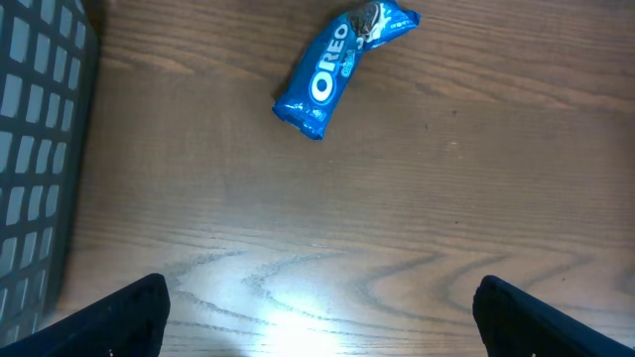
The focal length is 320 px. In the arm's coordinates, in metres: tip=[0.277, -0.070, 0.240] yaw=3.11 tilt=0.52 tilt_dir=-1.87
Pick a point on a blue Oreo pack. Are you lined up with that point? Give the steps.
Blue Oreo pack: pixel (364, 28)
Where the gripper would land: (283, 219)
Error right in the picture ~ 0.075 m
Error up in the picture ~ 0.192 m
Picture right, in the arm's axes = (cos(yaw), sin(yaw)) = (cos(3.11), sin(3.11)) = (-1.000, 0.032)
Picture up, in the arm's axes = (-sin(yaw), cos(yaw)) = (-0.032, -1.000)
Move = error right * picture right + error up * picture up = 0.075 * (-1.000, 0.032) + 0.192 * (-0.032, -1.000) = (-0.081, -0.190) m
Goal = tip + move = (0.277, -0.070) + (-0.081, -0.190) = (0.196, -0.260) m
Length of the move = sqrt((-0.081)**2 + (-0.190)**2) = 0.207 m
Lined up (within 0.02 m)? 0.207 >= 0.02, so no
